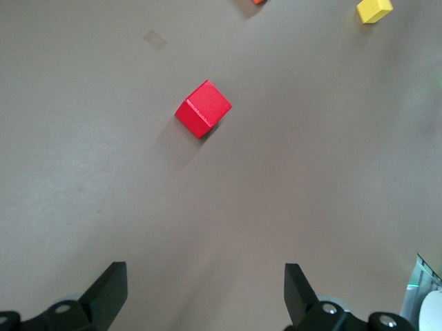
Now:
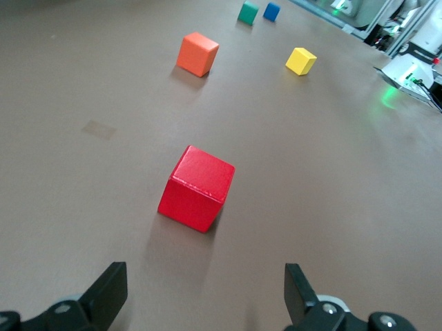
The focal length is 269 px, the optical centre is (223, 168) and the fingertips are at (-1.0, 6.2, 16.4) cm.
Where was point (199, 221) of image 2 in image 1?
[197, 131]
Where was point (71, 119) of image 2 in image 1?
[138, 25]
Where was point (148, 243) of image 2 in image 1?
[162, 132]
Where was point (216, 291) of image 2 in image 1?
[190, 172]
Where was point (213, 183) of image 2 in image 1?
[210, 112]
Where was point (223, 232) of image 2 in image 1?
[211, 141]
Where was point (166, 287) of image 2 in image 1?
[163, 159]
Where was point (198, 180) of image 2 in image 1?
[202, 107]
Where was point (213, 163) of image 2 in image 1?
[217, 98]
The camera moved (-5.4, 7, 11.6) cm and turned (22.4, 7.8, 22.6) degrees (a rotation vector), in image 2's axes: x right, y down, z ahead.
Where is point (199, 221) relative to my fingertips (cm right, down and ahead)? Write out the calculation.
In image 1: (197, 131)
Lens distortion: small
Without the rotation = (197, 131) rotated by (-22.4, -7.8, -22.6) degrees = (167, 257)
Shift in y = 257 - 221 = 36 px
Pixels from centre = 257 - 168 = 89 px
Depth = (focal length * move down - pixels from centre * move ahead) / shift = (269 * 7 - 89 * 11.6) / 36 = (1883 - 1032.4) / 36 = 850.6 / 36 = 23.6 cm
Right of the camera = (x - centre x) * depth / focal length = (199 - 223) * 23.6 / 269 = -2.1 cm
Down from the camera = (y - centre y) * depth / focal length = (221 - 168) * 23.6 / 269 = 4.6 cm
From the fingertips = (right, down, depth) - fingertips = (-2.1, 4.6, 23.6) - (-1.0, 6.2, 16.4) = (-1.1, -1.6, 7.2) cm
Between the fingers? no
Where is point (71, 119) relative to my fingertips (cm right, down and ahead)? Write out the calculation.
In image 1: (138, 25)
Lens distortion: small
Without the rotation = (138, 25) rotated by (-22.4, -7.8, -22.6) degrees = (79, 182)
Shift in y = 182 - 119 = 63 px
Pixels from centre = 182 - 168 = 14 px
Depth = (focal length * move down - pixels from centre * move ahead) / shift = (269 * 7 - 14 * 11.6) / 63 = (1883 - 162.4) / 63 = 1720.6 / 63 = 27.3 cm
Right of the camera ~ -15.6 cm
Down from the camera ~ -5.0 cm
From the fingertips = (right, down, depth) - fingertips = (-15.6, -5.0, 27.3) - (-1.0, 6.2, 16.4) = (-14.6, -11.2, 10.9) cm
Between the fingers? no
